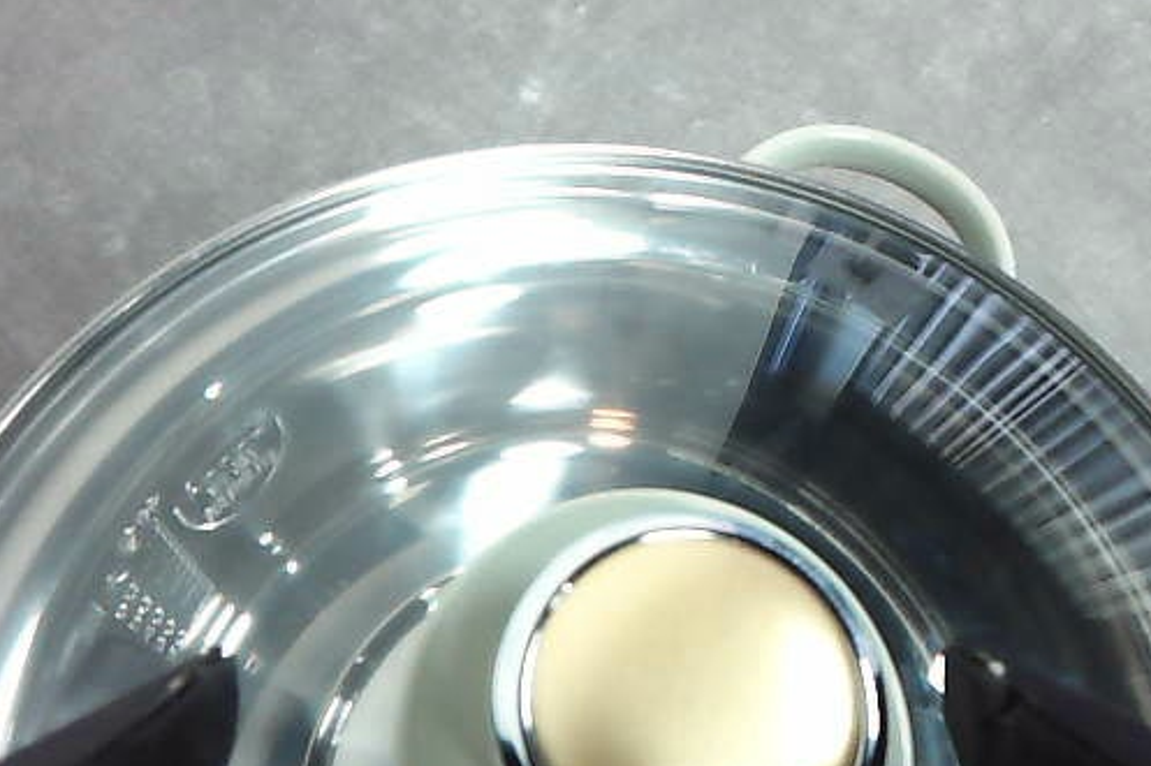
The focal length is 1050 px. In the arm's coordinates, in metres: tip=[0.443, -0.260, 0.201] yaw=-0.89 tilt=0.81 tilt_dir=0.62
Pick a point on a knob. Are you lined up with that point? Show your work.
Knob: pixel (679, 706)
Where the gripper would land, going straight down: (590, 676)
Gap right in the picture ≈ 0.011 m
Gap up in the picture ≈ -0.006 m
Picture right, in the arm's axes = (cos(yaw), sin(yaw)) = (cos(-0.89), sin(-0.89)) = (0.629, -0.777)
Picture up, in the arm's axes = (-sin(yaw), cos(yaw)) = (0.777, 0.629)
Move = gap right * picture right + gap up * picture up = 0.011 * (0.629, -0.777) + (-0.006) * (0.777, 0.629) = (0.002, -0.012) m
Goal = tip + move = (0.443, -0.260) + (0.002, -0.012) = (0.445, -0.272) m
Length of the move = sqrt(0.002^2 + (-0.012)^2) = 0.012 m
Lined up (within 0.02 m)? 0.012 < 0.02, so yes
